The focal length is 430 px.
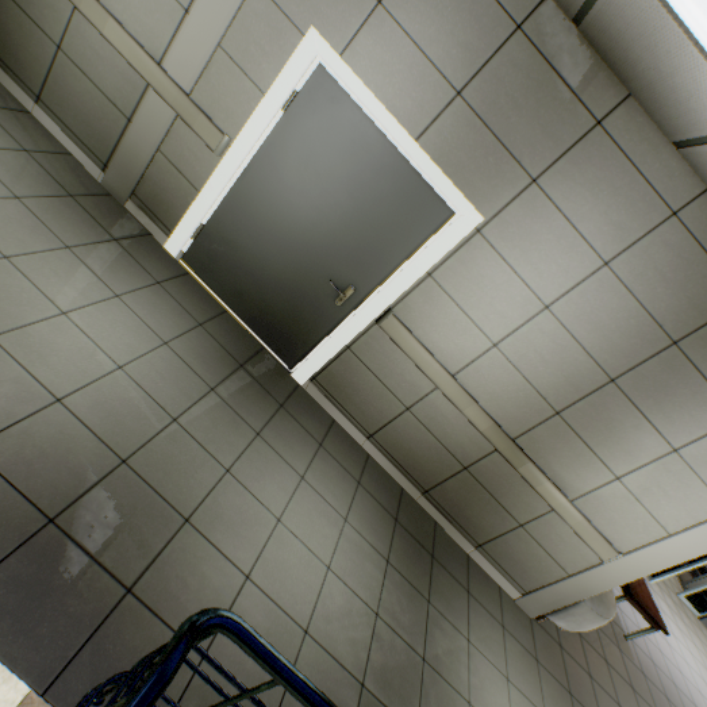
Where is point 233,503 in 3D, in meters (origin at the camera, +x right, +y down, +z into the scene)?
(-0.80, 0.99, 2.77)

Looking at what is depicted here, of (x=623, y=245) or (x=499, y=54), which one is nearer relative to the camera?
(x=499, y=54)

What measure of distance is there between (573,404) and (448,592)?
1.98 m

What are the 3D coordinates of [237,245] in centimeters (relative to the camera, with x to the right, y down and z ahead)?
(-107, -97, 391)

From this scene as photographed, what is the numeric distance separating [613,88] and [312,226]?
2.24 meters

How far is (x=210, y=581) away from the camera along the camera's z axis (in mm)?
2315

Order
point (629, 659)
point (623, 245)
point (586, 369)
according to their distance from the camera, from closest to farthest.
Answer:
point (623, 245) → point (586, 369) → point (629, 659)

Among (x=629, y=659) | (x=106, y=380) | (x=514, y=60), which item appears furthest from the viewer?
(x=629, y=659)

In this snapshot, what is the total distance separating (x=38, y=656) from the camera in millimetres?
1608

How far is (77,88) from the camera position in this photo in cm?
376

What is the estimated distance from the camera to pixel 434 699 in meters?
2.94

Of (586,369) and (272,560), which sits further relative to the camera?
(586,369)

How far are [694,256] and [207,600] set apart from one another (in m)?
3.88

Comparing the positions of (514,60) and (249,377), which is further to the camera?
(249,377)

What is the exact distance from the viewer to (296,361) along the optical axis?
419 centimetres

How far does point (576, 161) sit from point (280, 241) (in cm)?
231

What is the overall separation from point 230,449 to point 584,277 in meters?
2.94

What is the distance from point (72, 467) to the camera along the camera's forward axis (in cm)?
217

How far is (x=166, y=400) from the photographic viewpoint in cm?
291

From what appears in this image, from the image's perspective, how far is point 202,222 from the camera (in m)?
3.93

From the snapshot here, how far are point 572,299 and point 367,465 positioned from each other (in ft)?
7.51

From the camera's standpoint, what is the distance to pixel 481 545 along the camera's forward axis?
4468mm

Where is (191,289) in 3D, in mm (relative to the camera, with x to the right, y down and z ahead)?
(-1514, -582, 3951)
